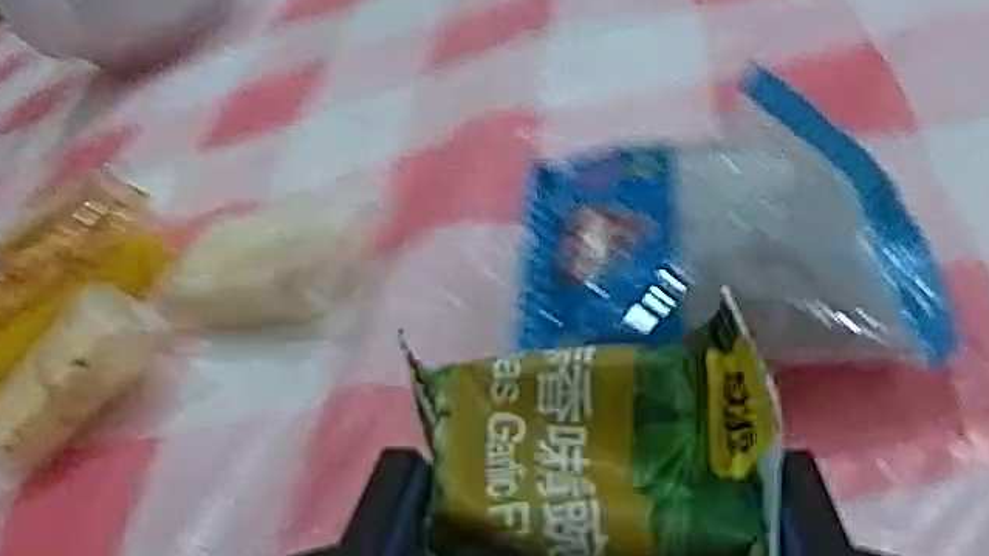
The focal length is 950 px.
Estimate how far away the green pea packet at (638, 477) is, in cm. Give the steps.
Real size ≈ 4.2 cm
Edge pixels: (429, 509), (780, 457)
Apparent size = √((780 − 429)² + (509 − 457)²) = 355 px
Distance = focal length × real size ÷ apparent size = 950 × 4.2 ÷ 355 = 11.2 cm
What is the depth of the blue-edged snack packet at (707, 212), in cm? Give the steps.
Real size ≈ 8.3 cm
Edge pixels: (528, 202), (915, 224)
Apparent size = √((915 − 528)² + (224 − 202)²) = 388 px
Distance = focal length × real size ÷ apparent size = 950 × 8.3 ÷ 388 = 20.3 cm
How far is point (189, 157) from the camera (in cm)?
38.1
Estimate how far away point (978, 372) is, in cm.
17.4
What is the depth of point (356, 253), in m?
0.27
